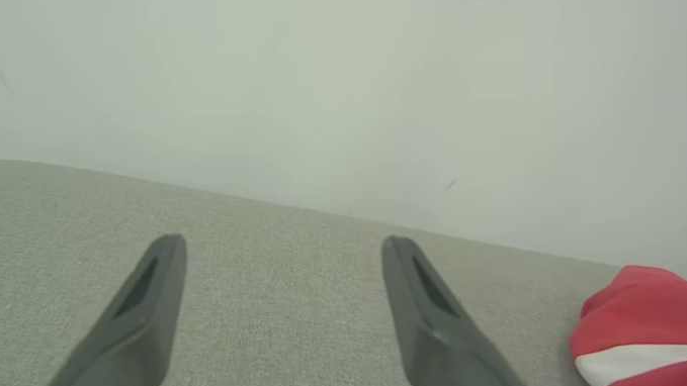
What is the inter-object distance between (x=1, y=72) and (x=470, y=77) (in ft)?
1.91

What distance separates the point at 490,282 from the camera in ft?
1.38

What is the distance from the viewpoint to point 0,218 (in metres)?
0.33

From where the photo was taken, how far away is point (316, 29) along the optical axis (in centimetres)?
59.6

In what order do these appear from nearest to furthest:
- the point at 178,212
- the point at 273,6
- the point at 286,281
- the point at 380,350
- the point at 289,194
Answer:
1. the point at 380,350
2. the point at 286,281
3. the point at 178,212
4. the point at 273,6
5. the point at 289,194

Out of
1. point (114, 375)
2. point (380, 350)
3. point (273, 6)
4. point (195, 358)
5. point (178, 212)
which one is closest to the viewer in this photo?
point (114, 375)

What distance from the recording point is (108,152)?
2.009 feet

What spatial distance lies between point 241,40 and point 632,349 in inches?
19.36

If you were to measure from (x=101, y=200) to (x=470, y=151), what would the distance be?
471 mm

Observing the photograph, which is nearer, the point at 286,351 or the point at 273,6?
the point at 286,351

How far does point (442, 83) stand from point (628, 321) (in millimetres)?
387

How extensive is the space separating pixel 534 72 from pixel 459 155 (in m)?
0.13

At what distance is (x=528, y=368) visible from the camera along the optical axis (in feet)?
1.05

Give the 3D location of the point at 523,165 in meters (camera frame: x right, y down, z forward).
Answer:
(0.236, -0.035, 0.696)

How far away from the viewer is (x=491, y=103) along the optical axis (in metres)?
0.66

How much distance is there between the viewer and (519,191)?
2.325 ft

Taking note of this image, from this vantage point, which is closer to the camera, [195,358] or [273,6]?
[195,358]

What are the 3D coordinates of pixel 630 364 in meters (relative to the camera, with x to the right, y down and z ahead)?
(0.163, 0.098, 0.293)

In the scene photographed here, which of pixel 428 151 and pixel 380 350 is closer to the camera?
pixel 380 350

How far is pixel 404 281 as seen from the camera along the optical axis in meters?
0.10

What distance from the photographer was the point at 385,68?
0.62 metres

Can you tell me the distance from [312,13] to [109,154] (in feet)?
1.02

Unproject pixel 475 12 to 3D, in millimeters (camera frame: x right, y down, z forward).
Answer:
(150, -210, 615)
